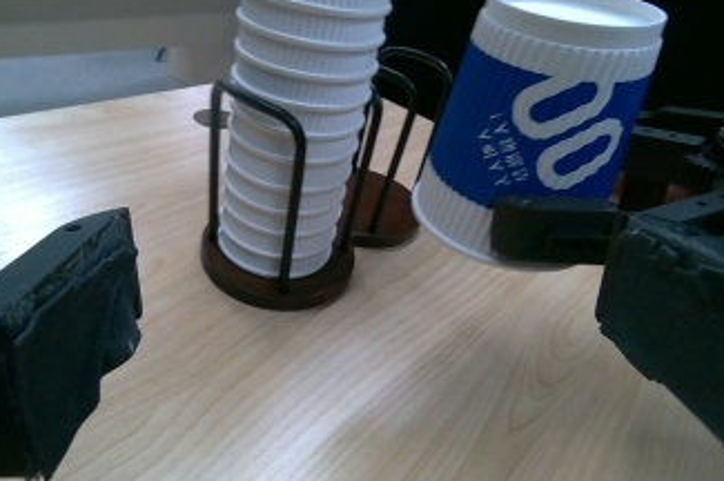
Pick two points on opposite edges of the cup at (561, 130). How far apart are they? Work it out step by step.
True size ≈ 6.3 cm
Edge pixels: (454, 90), (623, 153)
Size in pixels = √((623 - 454)² + (153 - 90)²) = 180 px
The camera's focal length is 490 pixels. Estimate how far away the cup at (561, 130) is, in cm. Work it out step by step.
Distance = focal length · true size / size in pixels = 490 · 6.3 / 180 = 17.1 cm
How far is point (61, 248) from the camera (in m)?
0.072
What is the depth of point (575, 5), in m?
0.166
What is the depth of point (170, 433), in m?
0.226
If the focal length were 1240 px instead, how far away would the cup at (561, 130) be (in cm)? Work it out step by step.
Distance = focal length · true size / size in pixels = 1240 · 6.3 / 180 = 43.4 cm
